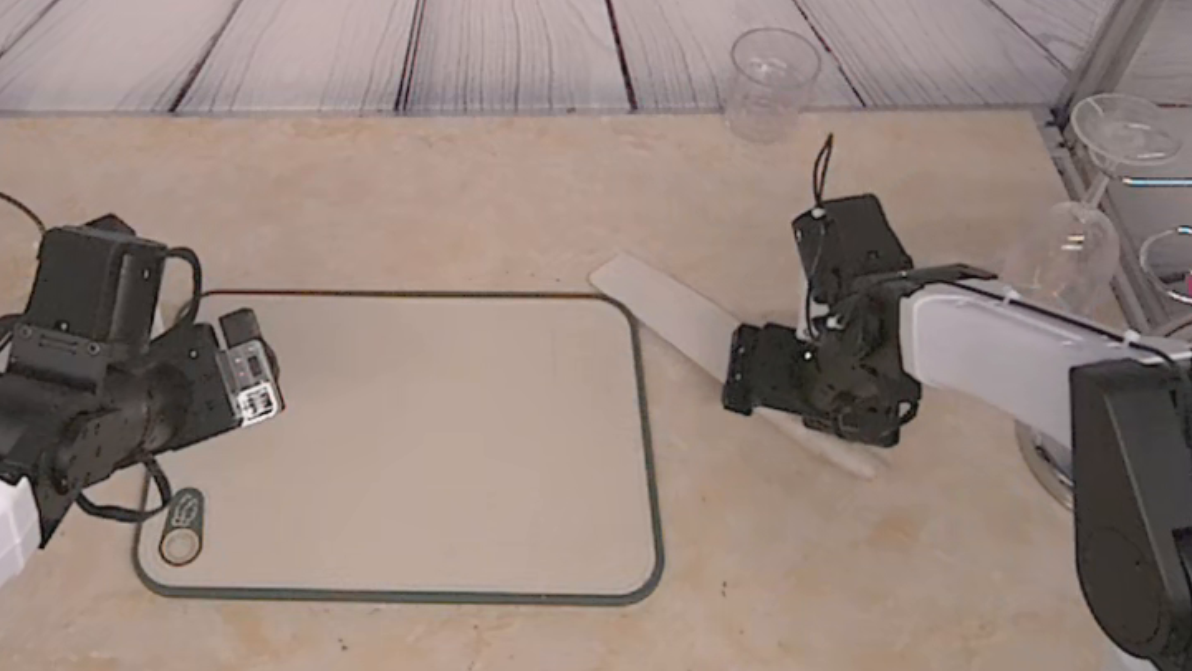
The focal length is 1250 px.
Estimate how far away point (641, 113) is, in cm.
126.7
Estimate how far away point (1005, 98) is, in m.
1.268
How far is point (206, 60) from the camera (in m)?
1.222
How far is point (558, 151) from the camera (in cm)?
122.2
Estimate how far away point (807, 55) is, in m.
1.186
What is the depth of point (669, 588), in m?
0.928
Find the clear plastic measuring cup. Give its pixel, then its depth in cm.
(773, 67), 122.1 cm
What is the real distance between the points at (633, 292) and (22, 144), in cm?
61.5
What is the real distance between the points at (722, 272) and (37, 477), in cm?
71.7
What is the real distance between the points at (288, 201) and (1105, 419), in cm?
77.2
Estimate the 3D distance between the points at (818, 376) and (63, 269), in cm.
52.6
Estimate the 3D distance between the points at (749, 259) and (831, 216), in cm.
28.1
